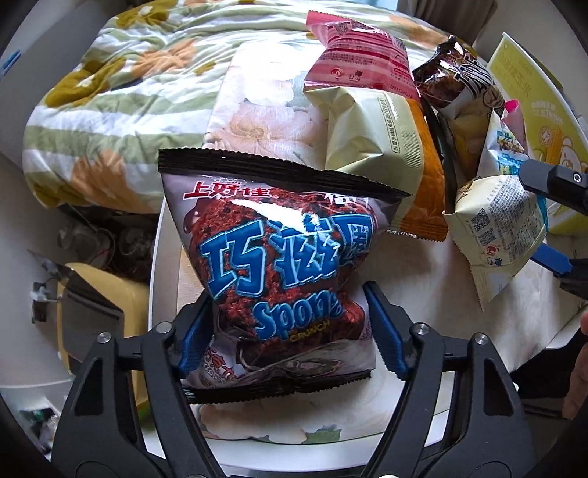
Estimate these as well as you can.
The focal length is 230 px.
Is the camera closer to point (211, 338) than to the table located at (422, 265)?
yes
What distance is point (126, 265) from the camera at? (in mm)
775
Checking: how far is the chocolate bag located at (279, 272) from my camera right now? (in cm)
7.5
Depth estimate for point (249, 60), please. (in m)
0.219
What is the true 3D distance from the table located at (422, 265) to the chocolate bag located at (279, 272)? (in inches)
5.0
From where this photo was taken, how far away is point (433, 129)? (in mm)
148
